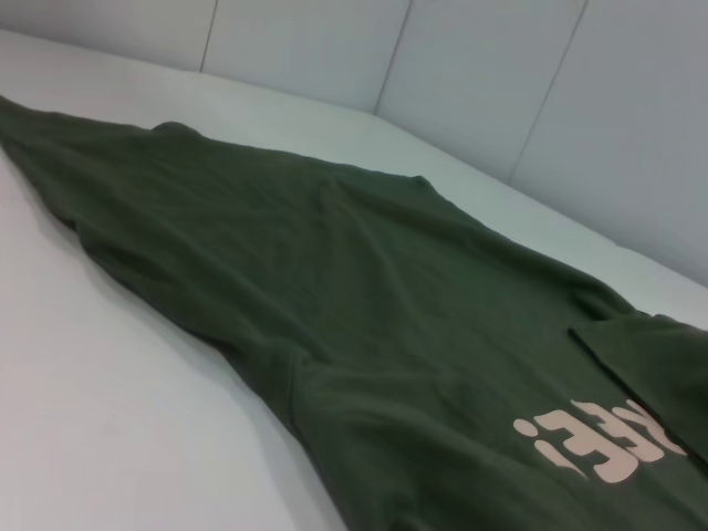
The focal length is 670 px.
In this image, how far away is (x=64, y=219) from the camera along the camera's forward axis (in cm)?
41.6

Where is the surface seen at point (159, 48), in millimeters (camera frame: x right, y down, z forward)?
(-288, -343, 1048)

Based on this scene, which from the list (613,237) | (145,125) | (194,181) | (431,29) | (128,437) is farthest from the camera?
(431,29)

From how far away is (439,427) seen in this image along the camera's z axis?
0.299 meters

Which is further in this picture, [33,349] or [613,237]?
[613,237]

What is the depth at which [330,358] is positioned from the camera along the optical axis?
0.360 m

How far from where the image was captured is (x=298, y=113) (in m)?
1.073

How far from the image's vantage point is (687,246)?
3.107 ft

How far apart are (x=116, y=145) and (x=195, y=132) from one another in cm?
11.7

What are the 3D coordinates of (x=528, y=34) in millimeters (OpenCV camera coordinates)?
(302, -394, 1135)

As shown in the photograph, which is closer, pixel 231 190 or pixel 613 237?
pixel 231 190

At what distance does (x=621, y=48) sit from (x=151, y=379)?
0.960 m

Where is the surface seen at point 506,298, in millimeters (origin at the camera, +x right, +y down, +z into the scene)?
(133, 23, 562)

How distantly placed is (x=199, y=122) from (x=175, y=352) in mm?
520

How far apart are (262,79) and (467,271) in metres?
0.720

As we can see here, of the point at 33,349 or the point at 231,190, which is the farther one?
the point at 231,190

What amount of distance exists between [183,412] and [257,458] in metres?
0.039

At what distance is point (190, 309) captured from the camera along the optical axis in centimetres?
35.3

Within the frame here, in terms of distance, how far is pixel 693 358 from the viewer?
19.45 inches

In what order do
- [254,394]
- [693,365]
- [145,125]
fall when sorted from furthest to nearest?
[145,125]
[693,365]
[254,394]

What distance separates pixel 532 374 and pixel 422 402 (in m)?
0.116

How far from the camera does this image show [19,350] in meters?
0.288

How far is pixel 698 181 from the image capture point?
94.0 centimetres
